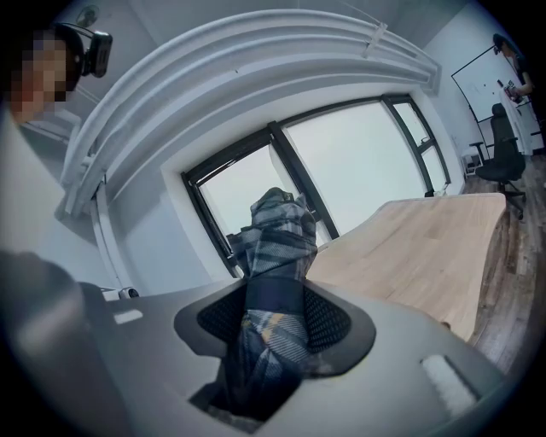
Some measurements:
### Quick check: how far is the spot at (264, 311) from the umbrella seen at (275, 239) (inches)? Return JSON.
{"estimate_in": 2.0}

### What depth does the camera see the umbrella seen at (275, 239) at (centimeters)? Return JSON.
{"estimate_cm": 8.8}

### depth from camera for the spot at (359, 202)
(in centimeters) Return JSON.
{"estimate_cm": 108.0}

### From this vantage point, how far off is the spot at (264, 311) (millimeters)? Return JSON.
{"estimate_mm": 73}

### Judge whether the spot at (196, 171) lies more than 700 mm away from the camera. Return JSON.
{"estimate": true}

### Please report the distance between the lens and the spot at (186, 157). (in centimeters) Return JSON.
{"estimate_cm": 83.4}

